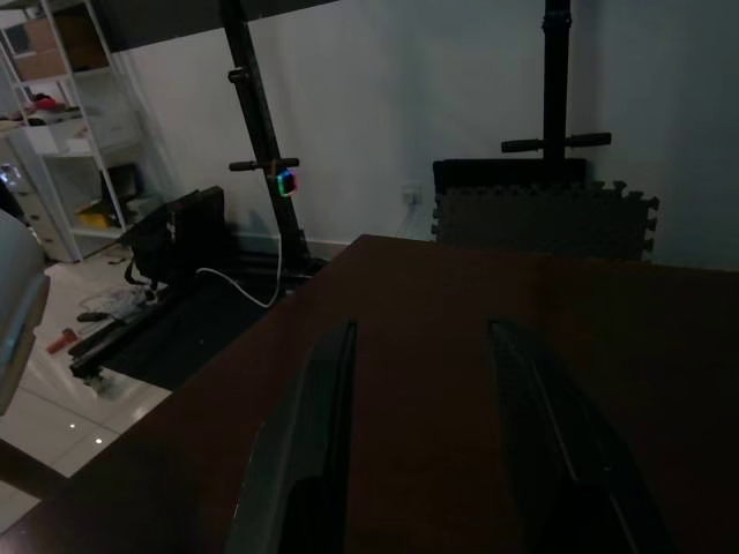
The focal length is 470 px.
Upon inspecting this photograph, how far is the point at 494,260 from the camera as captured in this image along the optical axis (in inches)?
18.18

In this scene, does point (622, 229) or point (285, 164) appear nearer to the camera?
point (622, 229)

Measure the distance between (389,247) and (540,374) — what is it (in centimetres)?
43.5

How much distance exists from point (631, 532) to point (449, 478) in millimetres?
202

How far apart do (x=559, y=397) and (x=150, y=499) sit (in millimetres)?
271

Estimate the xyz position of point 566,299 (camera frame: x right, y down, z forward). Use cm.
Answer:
(15.9, 2.4, 38.6)

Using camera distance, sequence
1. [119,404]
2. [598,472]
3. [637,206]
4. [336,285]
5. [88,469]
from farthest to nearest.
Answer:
[119,404], [637,206], [336,285], [88,469], [598,472]

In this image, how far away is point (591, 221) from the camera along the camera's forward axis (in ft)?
3.498

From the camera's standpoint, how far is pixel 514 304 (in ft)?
1.280

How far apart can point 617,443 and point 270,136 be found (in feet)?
4.673

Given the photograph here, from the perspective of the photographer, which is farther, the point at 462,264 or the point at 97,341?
the point at 97,341

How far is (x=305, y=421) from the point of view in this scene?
0.240 feet

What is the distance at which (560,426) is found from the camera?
74mm

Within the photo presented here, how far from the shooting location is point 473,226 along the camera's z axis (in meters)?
1.225

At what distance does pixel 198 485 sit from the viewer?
10.67 inches

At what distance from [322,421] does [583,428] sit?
1.60 inches

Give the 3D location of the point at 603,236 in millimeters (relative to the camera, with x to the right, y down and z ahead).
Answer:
(513, -76, 1050)

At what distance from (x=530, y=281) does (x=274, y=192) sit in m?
1.179

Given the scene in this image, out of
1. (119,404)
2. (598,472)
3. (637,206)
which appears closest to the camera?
(598,472)

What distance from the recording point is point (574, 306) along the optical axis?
37.6 centimetres

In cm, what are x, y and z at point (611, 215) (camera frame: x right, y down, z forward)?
(53.0, -12.2, 104.7)

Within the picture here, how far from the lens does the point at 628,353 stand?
1.043 ft

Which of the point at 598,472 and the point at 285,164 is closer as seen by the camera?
the point at 598,472
